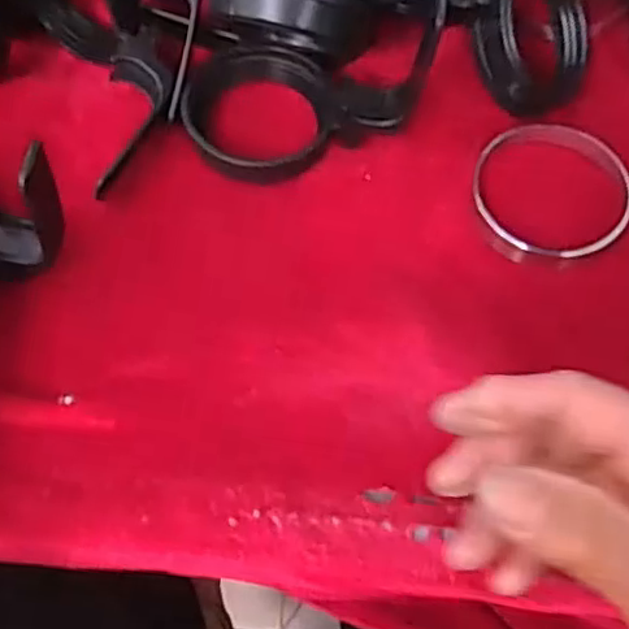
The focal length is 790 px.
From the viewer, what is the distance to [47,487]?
0.311 metres

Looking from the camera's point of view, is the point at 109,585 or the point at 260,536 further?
the point at 109,585

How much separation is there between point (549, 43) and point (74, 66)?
240mm

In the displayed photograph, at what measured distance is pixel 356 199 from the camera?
1.214ft

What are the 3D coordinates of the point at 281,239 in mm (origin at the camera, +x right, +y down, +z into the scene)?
(-15, -34, 360)

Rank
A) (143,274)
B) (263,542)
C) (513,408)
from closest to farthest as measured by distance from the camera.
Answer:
(513,408), (263,542), (143,274)

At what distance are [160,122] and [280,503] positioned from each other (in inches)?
7.23

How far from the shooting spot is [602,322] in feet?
1.140

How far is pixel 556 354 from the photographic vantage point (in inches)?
13.34

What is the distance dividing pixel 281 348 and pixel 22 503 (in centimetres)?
12.1

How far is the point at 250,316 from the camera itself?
0.343 meters

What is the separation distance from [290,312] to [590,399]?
0.488 feet

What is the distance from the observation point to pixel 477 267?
14.03 inches

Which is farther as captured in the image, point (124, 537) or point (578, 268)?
point (578, 268)

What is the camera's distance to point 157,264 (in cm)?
34.9

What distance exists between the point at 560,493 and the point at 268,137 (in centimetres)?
24.8

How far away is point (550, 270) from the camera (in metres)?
0.361

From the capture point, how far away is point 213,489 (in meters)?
0.306

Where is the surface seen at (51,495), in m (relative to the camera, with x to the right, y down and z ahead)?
(-0.104, 0.072, 0.310)

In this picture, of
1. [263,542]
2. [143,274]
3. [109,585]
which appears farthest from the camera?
[109,585]

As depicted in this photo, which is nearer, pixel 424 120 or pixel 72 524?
pixel 72 524

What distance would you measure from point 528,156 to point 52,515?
0.263 m

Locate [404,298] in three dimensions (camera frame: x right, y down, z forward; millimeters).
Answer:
(40, -7, 350)
